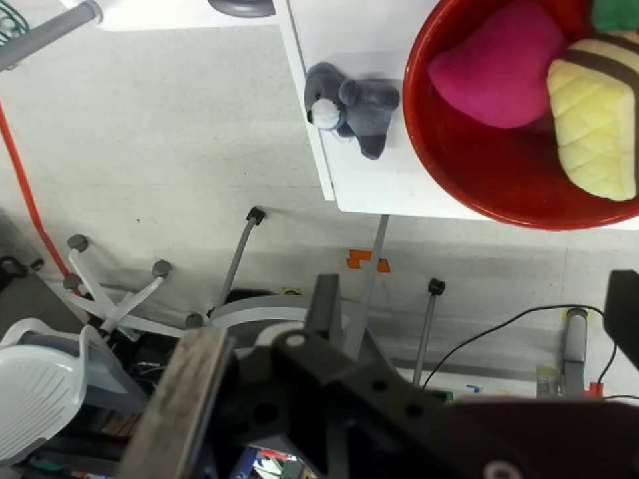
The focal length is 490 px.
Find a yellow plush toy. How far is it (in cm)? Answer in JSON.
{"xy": [611, 75], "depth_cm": 21.4}
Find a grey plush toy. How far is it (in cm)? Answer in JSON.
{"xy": [351, 105], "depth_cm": 29.0}
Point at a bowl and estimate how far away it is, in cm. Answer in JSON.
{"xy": [492, 165], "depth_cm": 29.3}
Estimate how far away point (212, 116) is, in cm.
140.4
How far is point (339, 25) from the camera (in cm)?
28.8
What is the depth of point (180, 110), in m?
1.416
